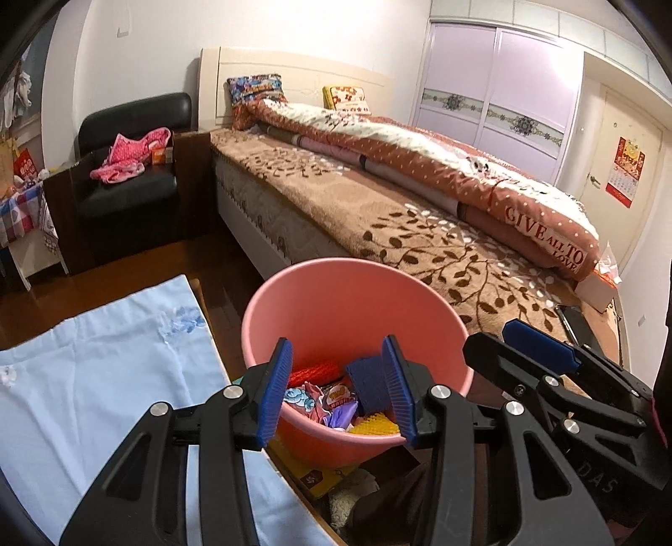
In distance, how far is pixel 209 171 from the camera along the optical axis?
3.463 ft

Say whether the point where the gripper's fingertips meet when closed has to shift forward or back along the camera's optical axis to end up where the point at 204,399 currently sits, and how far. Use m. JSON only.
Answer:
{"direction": "forward", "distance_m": 0.047}

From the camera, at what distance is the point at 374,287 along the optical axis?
0.32 meters

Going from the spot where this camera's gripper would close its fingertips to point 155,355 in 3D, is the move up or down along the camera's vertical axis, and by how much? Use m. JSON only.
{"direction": "down", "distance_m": 0.041}

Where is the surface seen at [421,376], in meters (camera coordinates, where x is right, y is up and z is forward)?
(0.032, -0.037, 0.088)

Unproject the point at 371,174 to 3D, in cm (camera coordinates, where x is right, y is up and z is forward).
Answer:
(9.7, 29.2, 68.5)

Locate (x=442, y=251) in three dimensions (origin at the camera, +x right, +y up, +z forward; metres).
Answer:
(0.173, 0.042, 0.396)

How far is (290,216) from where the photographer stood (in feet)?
1.97

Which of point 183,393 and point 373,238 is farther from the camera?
point 373,238

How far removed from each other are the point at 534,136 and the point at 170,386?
273.1 cm

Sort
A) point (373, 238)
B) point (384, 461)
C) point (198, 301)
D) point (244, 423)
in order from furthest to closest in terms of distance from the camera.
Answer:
point (384, 461) > point (373, 238) > point (198, 301) > point (244, 423)

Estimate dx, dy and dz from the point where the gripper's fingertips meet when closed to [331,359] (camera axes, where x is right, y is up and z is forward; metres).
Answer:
(-0.008, -0.089, 0.246)

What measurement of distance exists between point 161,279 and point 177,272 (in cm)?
8.4

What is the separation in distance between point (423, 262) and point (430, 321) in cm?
11.5

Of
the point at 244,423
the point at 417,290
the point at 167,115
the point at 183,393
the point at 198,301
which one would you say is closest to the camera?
the point at 244,423

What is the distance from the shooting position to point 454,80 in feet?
6.32

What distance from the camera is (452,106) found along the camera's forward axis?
2095 millimetres

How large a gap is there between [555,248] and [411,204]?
31.2 centimetres

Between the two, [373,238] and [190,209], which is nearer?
[373,238]

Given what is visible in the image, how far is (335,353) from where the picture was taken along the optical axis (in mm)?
374

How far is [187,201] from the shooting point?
1.06 metres

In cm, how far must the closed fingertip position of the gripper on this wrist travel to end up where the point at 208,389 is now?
13.5

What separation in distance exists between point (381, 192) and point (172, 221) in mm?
1035

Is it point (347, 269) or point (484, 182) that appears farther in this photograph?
point (484, 182)

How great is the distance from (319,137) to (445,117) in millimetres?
2223

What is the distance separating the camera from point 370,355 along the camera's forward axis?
14.87 inches

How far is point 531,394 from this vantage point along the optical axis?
0.07m
